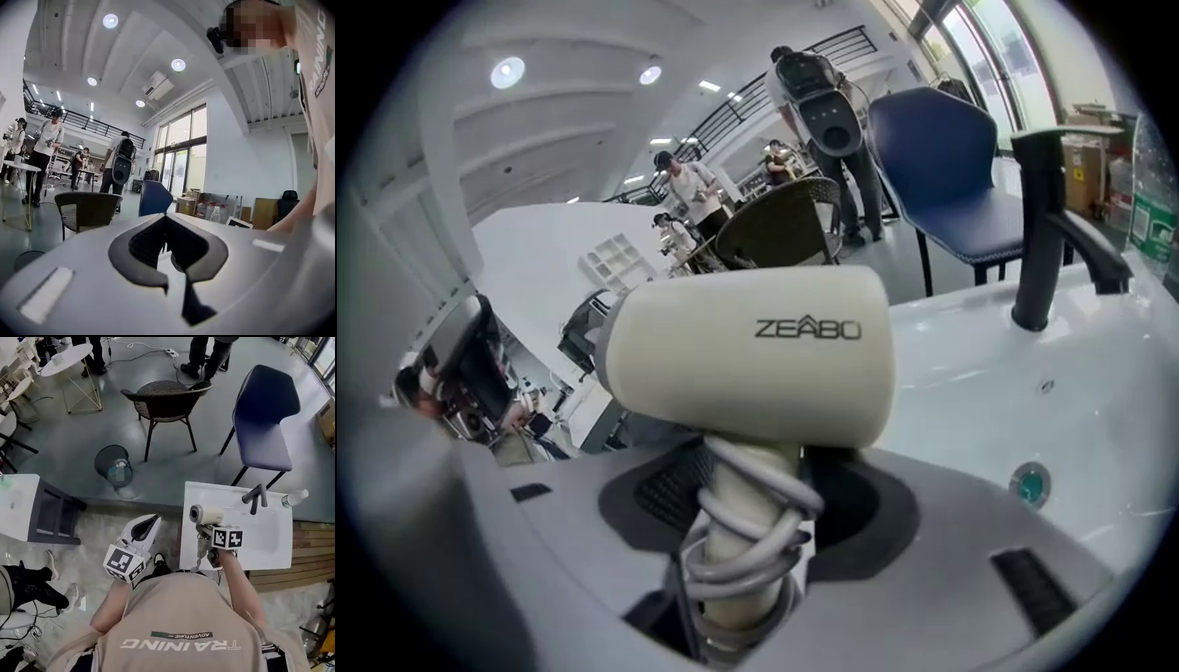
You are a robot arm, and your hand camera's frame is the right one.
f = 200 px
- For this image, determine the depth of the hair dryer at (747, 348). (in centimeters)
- The distance from the camera to the hair dryer at (747, 348) is 6.0 centimeters.
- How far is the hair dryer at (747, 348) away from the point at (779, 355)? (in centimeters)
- Measured in 3D, the distance from the hair dryer at (747, 348) to the point at (779, 355) is 1.0 centimeters.
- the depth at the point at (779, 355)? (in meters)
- The z-distance from the camera to the point at (779, 355) is 0.058 meters.
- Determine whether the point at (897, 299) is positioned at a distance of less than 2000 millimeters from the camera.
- yes
